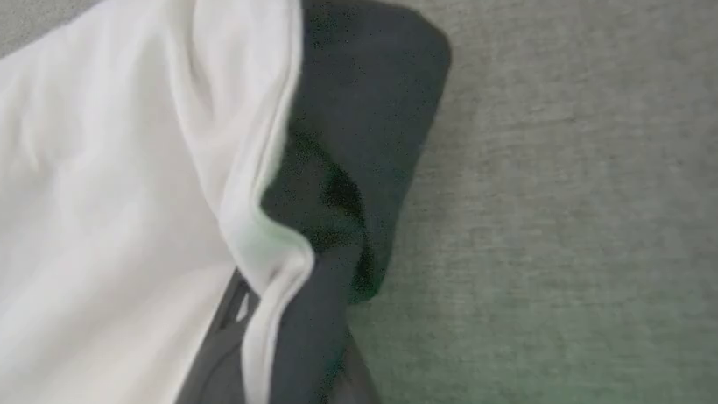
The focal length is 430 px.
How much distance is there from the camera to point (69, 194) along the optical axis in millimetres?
105

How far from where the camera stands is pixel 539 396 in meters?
0.086

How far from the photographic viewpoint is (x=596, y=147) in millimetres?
98

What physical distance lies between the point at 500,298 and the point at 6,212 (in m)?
0.131

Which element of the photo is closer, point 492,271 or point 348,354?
point 348,354

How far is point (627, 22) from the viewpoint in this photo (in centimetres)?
10.6

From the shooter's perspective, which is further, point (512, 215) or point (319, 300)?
point (512, 215)

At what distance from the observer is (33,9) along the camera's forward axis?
179mm

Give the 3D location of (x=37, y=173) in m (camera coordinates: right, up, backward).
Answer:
(-0.091, 0.008, -0.108)

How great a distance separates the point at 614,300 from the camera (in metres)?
0.088

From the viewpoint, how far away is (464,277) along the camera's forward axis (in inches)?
3.76

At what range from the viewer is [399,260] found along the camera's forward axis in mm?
99

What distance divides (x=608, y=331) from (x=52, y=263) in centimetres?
13.1

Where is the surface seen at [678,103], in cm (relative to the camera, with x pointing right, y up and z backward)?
(6.4, 2.0, -9.8)

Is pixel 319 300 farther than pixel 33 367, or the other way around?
pixel 33 367

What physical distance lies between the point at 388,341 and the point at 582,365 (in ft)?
0.117
